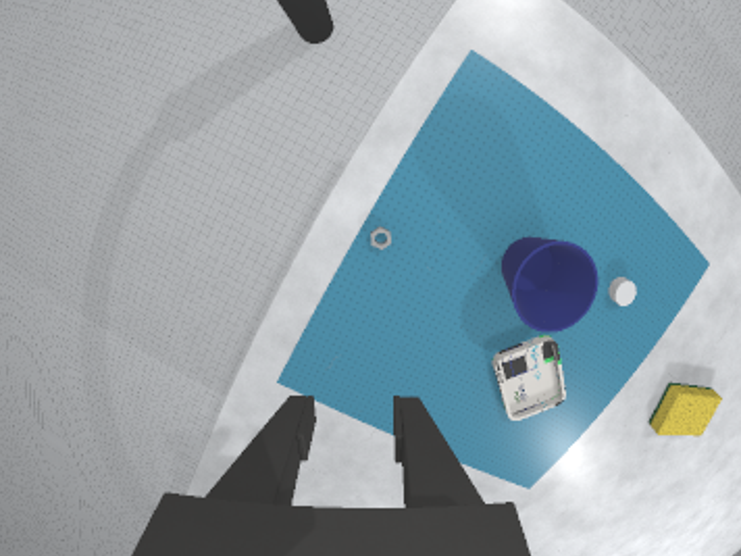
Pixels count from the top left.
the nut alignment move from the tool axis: 15 millimeters right and 4 millimeters up
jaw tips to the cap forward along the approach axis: 272 millimeters
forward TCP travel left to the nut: 272 millimeters
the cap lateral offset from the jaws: 289 millimeters right
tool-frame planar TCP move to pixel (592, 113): 230 millimeters right and 153 millimeters up
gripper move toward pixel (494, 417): 155 millimeters right, 219 millimeters down and 289 millimeters forward
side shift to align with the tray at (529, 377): 191 millimeters right
